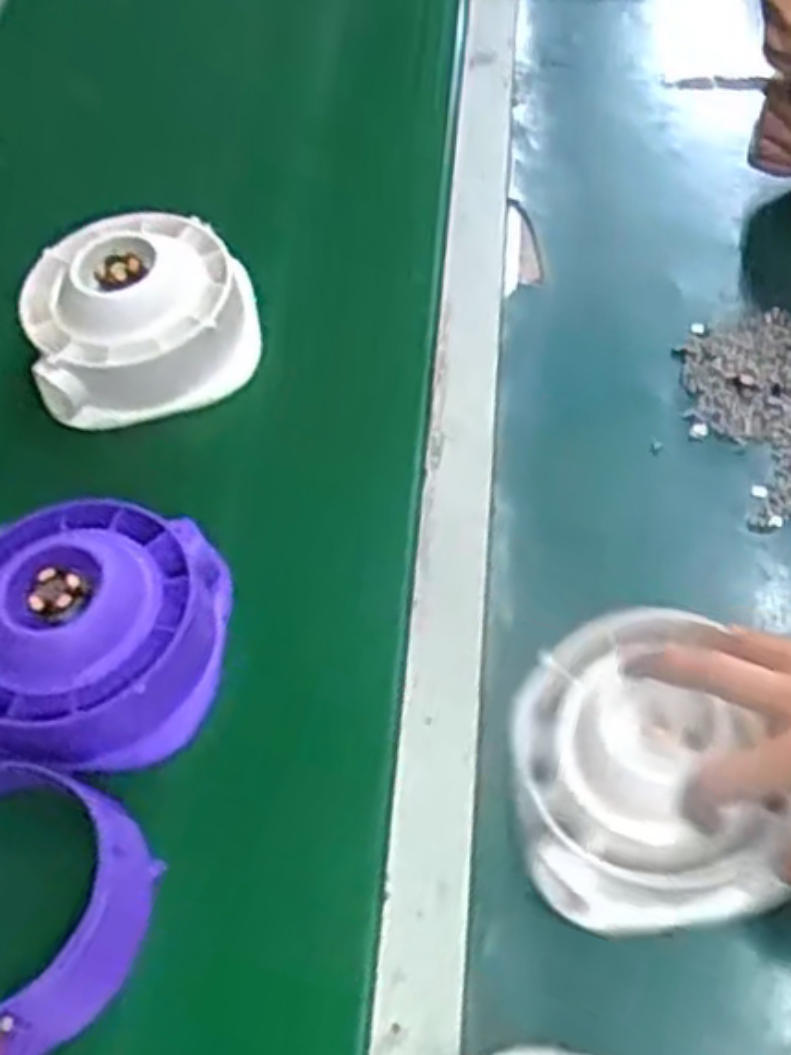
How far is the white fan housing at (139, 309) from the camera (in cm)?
75.1
